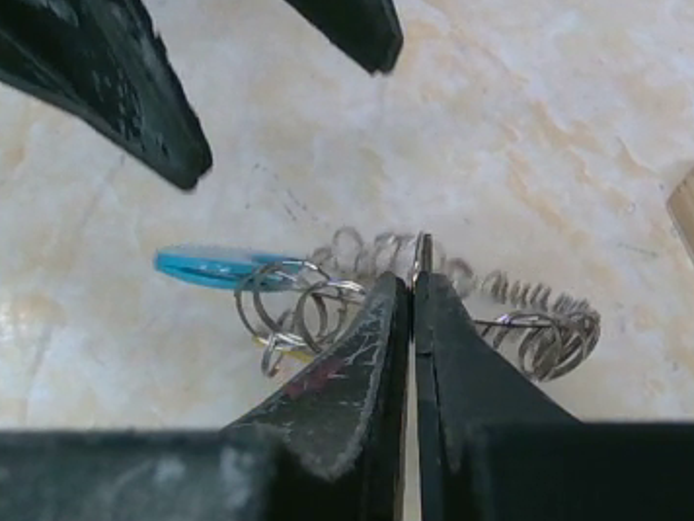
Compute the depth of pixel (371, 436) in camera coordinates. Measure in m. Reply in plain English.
The z-distance from the camera to pixel (371, 436) is 0.077 m.
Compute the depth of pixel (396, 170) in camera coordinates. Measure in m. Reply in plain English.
The z-distance from the camera to pixel (396, 170) is 0.354 m.
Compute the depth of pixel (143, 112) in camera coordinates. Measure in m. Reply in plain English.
The z-distance from the camera to pixel (143, 112) is 0.140 m.
